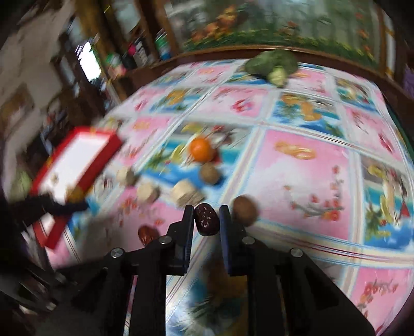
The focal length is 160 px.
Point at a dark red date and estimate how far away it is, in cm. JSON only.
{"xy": [206, 221], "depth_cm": 11.3}
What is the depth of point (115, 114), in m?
0.397
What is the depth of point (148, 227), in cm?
14.5
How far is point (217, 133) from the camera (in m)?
0.226
